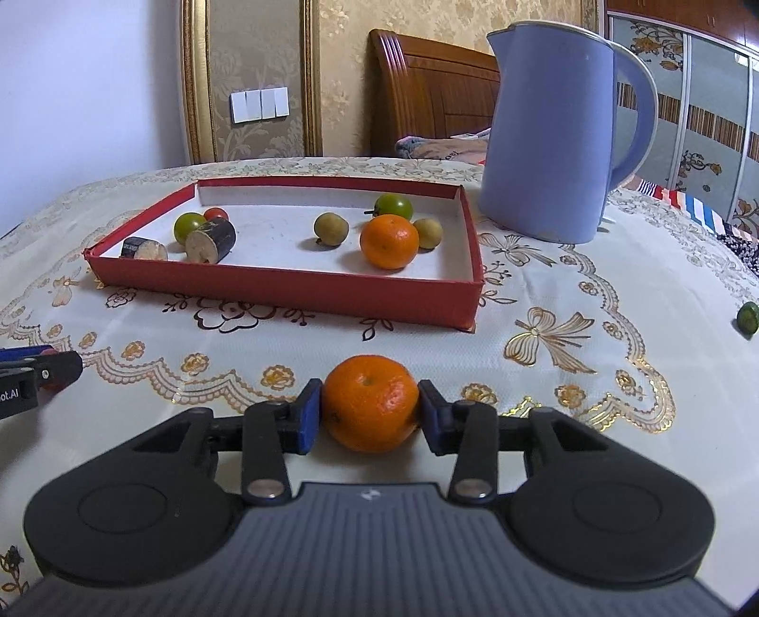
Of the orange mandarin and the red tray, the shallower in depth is the orange mandarin.
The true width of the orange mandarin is 0.035 m.
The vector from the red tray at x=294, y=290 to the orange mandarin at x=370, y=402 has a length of 0.120 m.
